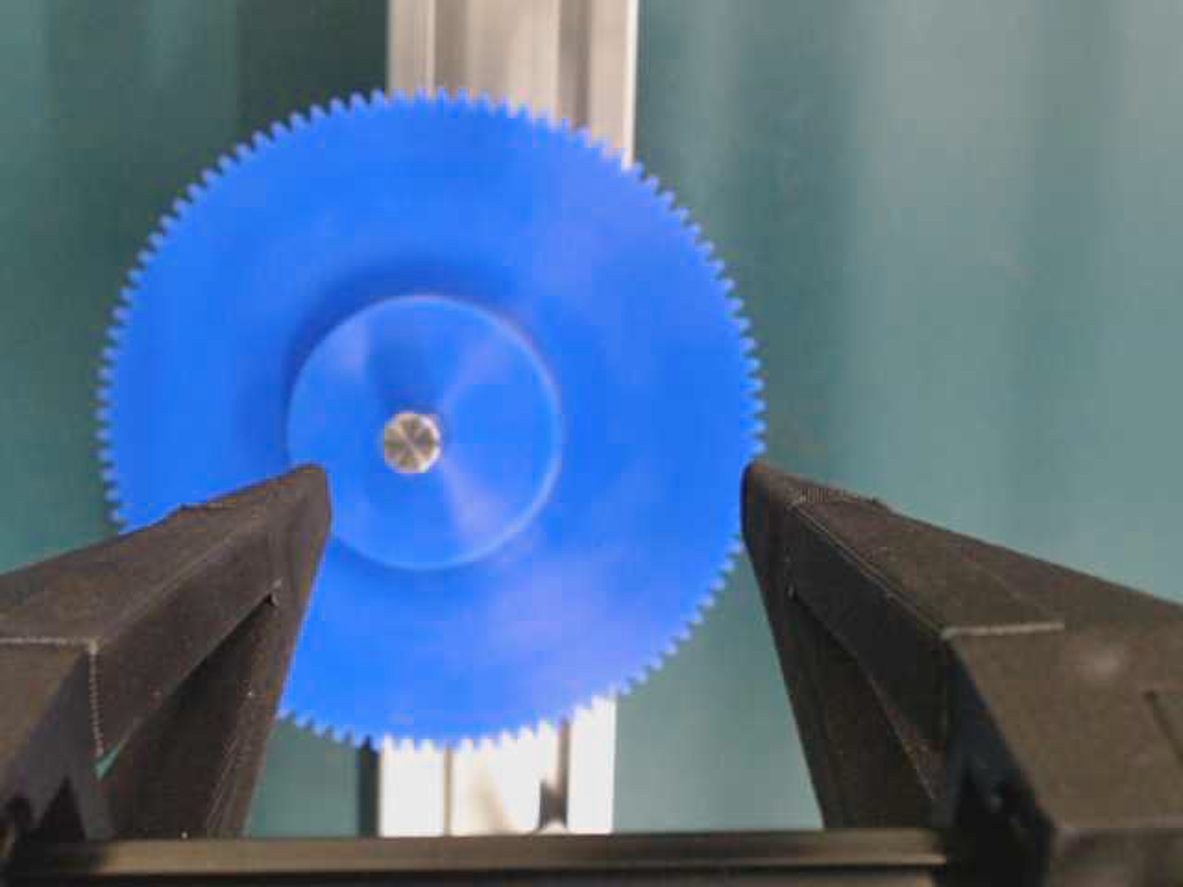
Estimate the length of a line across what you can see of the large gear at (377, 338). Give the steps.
Real span ≈ 14.9 cm
Opposite edges: (221, 163), (660, 658)
Span in pixels = sqrt((660 - 221)^2 + (658 - 163)^2) = 662 px
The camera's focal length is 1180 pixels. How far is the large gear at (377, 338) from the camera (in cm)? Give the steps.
Distance from the camera = focal length * real span / span in pixels = 1180 * 14.9 / 662 = 26.6 cm
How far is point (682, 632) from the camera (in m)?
0.27
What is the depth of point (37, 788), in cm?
8.7
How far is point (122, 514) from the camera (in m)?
0.27
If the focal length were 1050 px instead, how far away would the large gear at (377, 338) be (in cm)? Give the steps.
Distance from the camera = focal length * real span / span in pixels = 1050 * 14.9 / 662 = 23.6 cm
